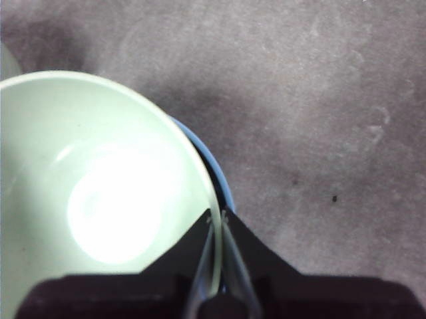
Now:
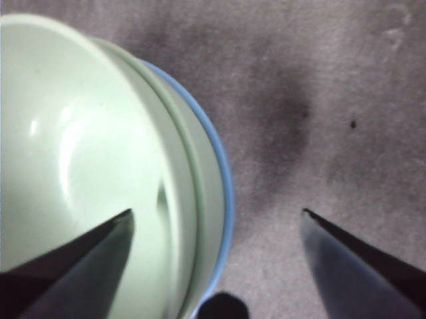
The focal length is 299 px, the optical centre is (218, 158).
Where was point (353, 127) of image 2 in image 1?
[334, 201]
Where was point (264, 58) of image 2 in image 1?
[266, 127]
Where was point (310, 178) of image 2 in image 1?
[293, 240]
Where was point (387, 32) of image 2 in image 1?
[370, 127]
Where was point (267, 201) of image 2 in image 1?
hidden
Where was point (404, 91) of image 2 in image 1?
[379, 178]
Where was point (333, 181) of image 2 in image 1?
[313, 246]
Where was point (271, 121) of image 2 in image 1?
[264, 183]
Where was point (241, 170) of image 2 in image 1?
hidden
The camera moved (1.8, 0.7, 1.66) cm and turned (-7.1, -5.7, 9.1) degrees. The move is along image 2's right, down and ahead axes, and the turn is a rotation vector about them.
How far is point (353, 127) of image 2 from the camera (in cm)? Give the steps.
Same point in image 1: (334, 201)
Lens distortion: small
With the camera's turn undone = (334, 201) rotated by (7.1, 5.7, -9.1) degrees = (371, 143)
Disparity in x = 371 - 353 = 18 px
Pixels from centre = 371 - 218 = 153 px
Depth = (focal length * move right - pixels from centre * move ahead) / disparity = (299 * 1.8 - 153 * 1.66) / 18 = (538.2 - 253.98) / 18 = 284.22 / 18 = 15.8 cm
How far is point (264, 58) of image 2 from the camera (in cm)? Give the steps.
Same point in image 1: (266, 127)
Lens distortion: small
With the camera's turn undone = (266, 127) rotated by (7.1, 5.7, -9.1) degrees = (290, 78)
Disparity in x = 290 - 264 = 26 px
Pixels from centre = 290 - 218 = 72 px
Depth = (focal length * move right - pixels from centre * move ahead) / disparity = (299 * 1.8 - 72 * 1.66) / 26 = (538.2 - 119.52) / 26 = 418.68 / 26 = 16.1 cm
